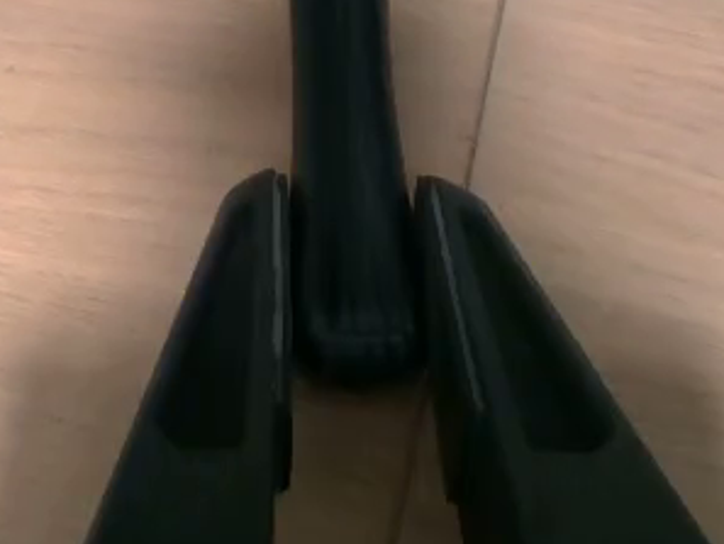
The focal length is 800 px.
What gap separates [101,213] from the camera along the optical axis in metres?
0.14

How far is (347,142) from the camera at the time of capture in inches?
4.96

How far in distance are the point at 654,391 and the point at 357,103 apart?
67 mm

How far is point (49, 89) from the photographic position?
146 millimetres

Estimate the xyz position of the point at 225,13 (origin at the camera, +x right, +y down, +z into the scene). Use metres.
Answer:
(-0.027, -0.051, 0.154)

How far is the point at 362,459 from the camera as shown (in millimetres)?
124

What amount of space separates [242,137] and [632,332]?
76mm

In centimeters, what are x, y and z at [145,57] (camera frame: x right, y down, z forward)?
(-4.2, -4.2, 15.0)

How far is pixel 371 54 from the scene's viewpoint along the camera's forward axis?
0.439 ft

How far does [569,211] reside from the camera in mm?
144

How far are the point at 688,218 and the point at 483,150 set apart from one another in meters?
0.04

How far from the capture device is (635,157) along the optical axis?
148 millimetres

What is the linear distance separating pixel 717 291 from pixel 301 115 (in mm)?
77

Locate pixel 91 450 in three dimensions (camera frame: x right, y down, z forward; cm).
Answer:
(-4.4, 2.9, 12.6)

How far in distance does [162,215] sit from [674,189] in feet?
0.30

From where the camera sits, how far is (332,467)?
12.4 centimetres

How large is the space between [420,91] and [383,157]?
0.102 feet

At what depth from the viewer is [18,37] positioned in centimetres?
14.9
